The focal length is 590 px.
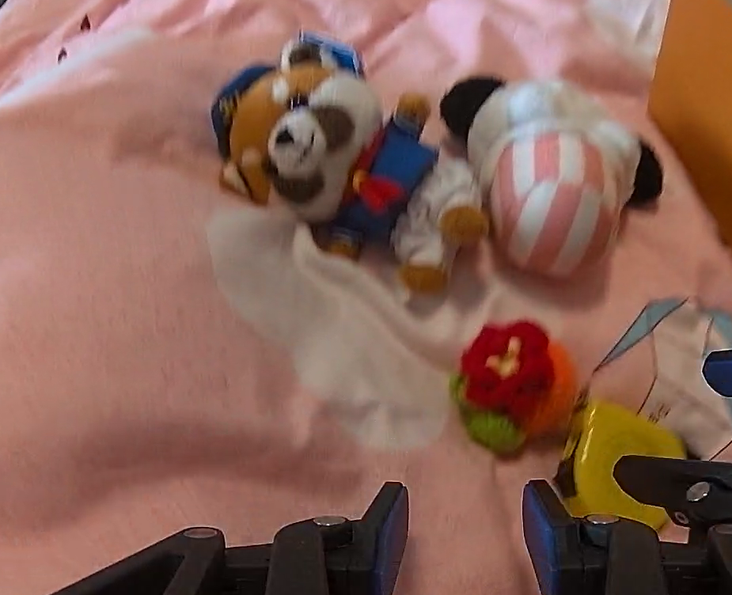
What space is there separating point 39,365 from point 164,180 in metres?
0.100

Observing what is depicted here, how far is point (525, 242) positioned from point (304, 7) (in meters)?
0.255

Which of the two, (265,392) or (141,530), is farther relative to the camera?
(265,392)

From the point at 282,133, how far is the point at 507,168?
0.302 feet

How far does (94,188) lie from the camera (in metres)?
0.191

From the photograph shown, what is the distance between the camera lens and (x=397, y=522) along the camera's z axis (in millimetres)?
127

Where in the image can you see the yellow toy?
(616, 452)

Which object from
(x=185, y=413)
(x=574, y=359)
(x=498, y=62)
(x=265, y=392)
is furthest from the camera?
(x=498, y=62)

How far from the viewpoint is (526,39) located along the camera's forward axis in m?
0.338

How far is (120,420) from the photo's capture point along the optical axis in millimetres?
140

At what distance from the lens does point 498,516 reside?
0.193 m

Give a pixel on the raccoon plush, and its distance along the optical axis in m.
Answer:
(335,160), 0.234 m

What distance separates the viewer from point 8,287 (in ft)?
0.480

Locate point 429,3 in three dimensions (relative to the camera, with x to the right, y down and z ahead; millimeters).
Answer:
(37, -213, 388)

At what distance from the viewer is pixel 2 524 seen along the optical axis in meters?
0.113

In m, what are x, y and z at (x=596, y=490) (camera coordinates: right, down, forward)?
(0.086, 0.073, 0.204)

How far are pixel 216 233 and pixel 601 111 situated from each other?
0.181 meters

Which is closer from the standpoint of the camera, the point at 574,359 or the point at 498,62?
the point at 574,359

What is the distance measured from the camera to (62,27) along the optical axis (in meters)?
0.432
